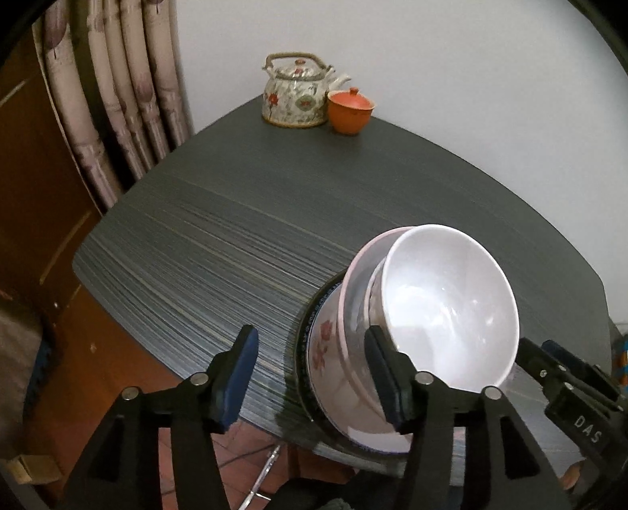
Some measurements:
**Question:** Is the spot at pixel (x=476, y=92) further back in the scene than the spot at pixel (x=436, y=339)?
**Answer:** Yes

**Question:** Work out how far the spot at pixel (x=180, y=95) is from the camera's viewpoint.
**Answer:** 63.6 centimeters

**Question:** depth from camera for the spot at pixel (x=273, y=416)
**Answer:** 18.2 centimeters

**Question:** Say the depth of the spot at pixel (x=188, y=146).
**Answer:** 36.4 centimeters

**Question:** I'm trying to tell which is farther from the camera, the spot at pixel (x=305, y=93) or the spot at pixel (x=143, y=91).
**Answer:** The spot at pixel (x=143, y=91)

